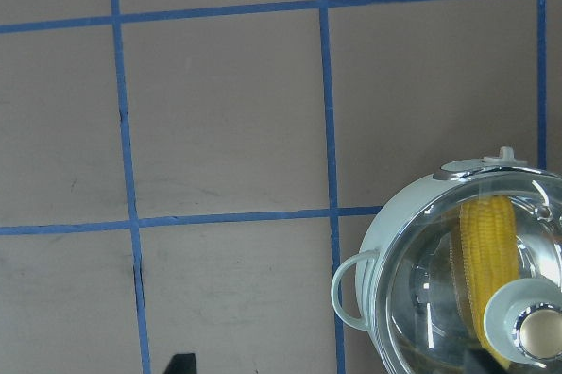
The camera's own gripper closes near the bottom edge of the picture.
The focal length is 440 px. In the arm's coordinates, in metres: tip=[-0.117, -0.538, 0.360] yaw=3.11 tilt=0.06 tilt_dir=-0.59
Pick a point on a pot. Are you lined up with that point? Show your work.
Pot: at (475, 259)
Spot straight below the gripper: (318, 230)
Error right in the image ≈ 0.153 m
Error up in the image ≈ -0.016 m
Image right, in the arm's axes = (cos(yaw), sin(yaw)) = (cos(3.11), sin(3.11)) = (-1.000, 0.032)
Image up, in the arm's axes = (-sin(yaw), cos(yaw)) = (-0.032, -1.000)
Move = error right · image right + error up · image up = 0.153 · (-1.000, 0.032) + (-0.016) · (-0.032, -1.000) = (-0.152, 0.021) m
New position = tip + move = (-0.117, -0.538) + (-0.152, 0.021) = (-0.269, -0.517) m
Distance to move = √((-0.152)² + 0.021²) = 0.153 m
Lined up (within 0.02 m)? 0.153 ≥ 0.02, so no
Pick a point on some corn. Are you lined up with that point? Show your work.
Corn: at (488, 230)
Spot straight below the gripper: (318, 230)
Error right in the image ≈ 0.162 m
Error up in the image ≈ 0.012 m
Image right, in the arm's axes = (cos(yaw), sin(yaw)) = (cos(3.11), sin(3.11)) = (-1.000, 0.032)
Image up, in the arm's axes = (-sin(yaw), cos(yaw)) = (-0.032, -1.000)
Move = error right · image right + error up · image up = 0.162 · (-1.000, 0.032) + 0.012 · (-0.032, -1.000) = (-0.162, -0.007) m
New position = tip + move = (-0.117, -0.538) + (-0.162, -0.007) = (-0.279, -0.545) m
Distance to move = √((-0.162)² + (-0.007)²) = 0.162 m
Lined up (within 0.02 m)? 0.162 ≥ 0.02, so no
